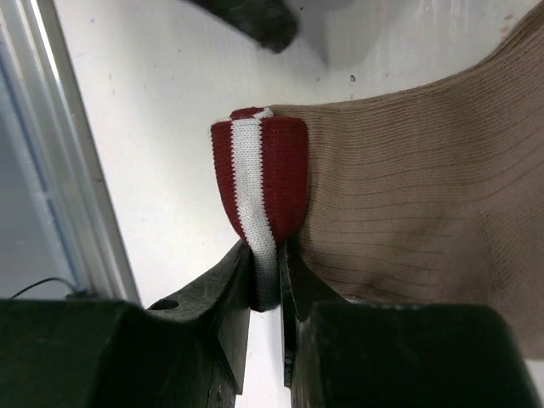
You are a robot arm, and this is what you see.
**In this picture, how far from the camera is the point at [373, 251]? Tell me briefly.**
I'd say 124 millimeters.

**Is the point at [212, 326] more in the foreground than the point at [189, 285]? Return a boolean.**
true

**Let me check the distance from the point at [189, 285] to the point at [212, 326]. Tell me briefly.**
I'd say 31 millimeters.

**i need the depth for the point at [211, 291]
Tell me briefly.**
It's roughly 85 millimeters from the lens.

